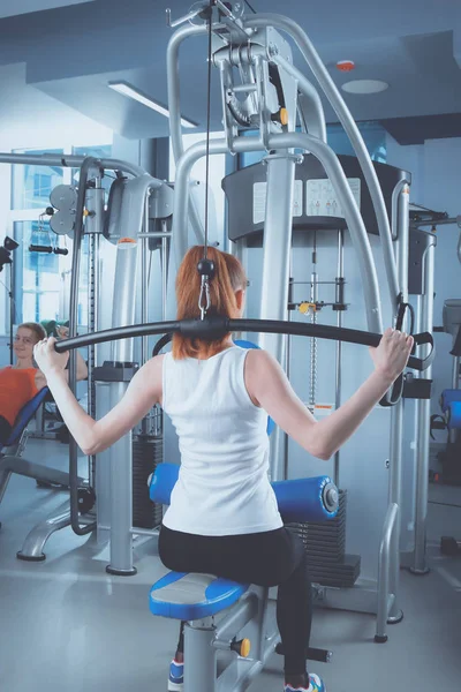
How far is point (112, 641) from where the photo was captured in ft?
8.27

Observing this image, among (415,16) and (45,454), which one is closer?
(415,16)

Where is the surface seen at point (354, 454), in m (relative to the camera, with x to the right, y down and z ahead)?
(0.53, 0.47, 2.99)

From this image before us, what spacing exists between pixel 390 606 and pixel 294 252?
1505 mm

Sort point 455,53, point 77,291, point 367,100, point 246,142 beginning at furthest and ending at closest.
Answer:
point 367,100 > point 455,53 > point 77,291 > point 246,142

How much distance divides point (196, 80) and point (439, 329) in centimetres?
257

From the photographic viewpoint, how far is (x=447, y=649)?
2.47 meters

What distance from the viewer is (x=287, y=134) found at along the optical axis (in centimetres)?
199

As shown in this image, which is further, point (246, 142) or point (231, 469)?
point (246, 142)

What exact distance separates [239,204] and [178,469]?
1.42m

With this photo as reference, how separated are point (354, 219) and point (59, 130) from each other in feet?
19.7

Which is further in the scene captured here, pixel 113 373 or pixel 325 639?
pixel 113 373

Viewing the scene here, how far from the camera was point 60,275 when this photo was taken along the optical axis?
7.54 metres

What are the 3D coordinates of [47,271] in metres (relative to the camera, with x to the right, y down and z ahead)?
(-2.27, -0.92, 8.70)

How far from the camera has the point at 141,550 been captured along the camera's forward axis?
353 cm

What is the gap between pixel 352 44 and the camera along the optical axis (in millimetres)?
4359

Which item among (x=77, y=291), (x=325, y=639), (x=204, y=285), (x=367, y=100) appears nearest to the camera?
(x=204, y=285)

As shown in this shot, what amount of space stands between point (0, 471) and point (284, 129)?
260 cm

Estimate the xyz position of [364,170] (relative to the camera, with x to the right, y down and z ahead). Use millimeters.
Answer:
(415, -543, 2164)

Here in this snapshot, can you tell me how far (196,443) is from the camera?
64.6 inches

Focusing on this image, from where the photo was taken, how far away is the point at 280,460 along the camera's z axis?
306 centimetres

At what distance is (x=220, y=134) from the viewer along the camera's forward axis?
22.9 ft

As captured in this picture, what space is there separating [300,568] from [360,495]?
45.8 inches
